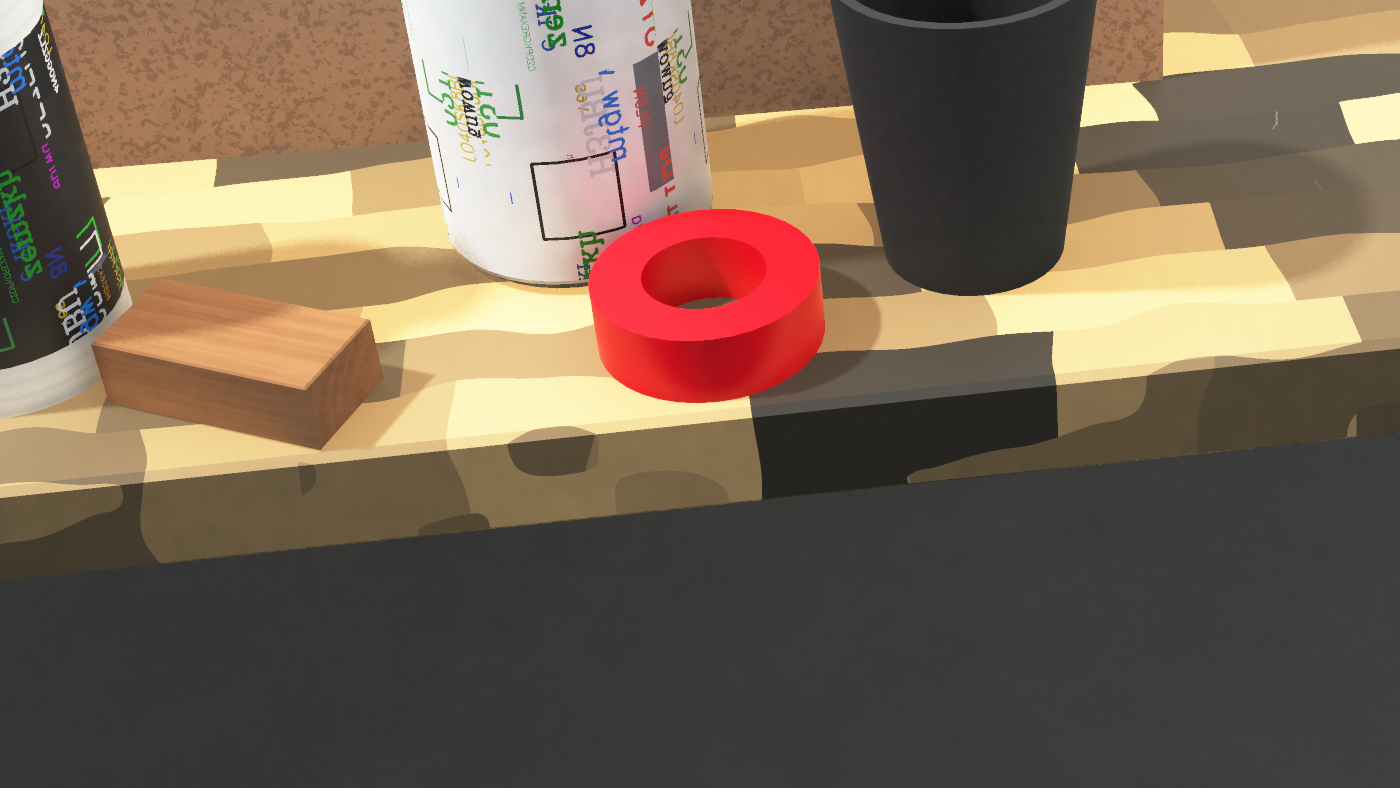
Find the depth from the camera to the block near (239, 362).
23.6 inches, roughly.
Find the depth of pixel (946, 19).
24.9 inches, roughly.
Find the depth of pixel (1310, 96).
27.0 inches, roughly.
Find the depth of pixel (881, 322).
24.4 inches, roughly.
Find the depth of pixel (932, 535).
60.0 inches, roughly.
